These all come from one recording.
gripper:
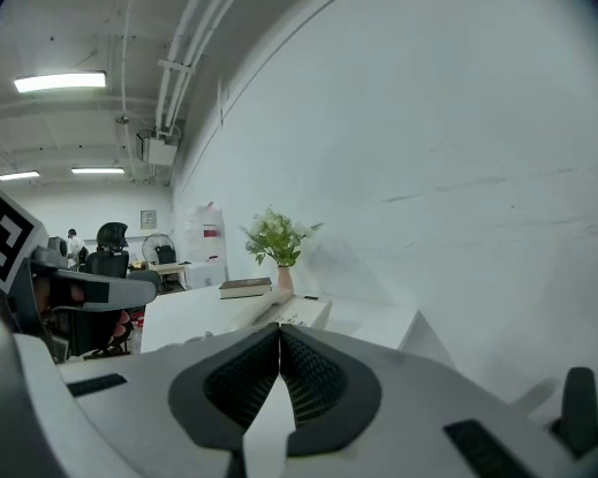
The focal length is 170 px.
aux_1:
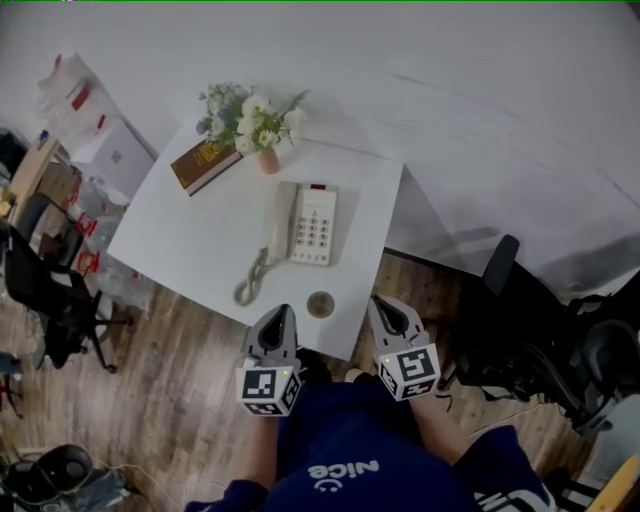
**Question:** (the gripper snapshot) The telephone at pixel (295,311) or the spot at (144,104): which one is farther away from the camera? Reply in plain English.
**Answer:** The spot at (144,104), I'd say.

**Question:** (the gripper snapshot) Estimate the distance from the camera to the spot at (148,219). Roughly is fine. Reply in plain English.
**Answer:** The depth is 414 centimetres.

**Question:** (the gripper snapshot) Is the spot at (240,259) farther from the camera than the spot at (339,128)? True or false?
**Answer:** true

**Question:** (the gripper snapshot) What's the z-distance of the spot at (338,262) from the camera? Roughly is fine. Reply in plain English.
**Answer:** Roughly 61 centimetres.

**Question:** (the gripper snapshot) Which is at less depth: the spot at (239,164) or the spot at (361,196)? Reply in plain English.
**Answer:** It looks like the spot at (361,196) is nearer.

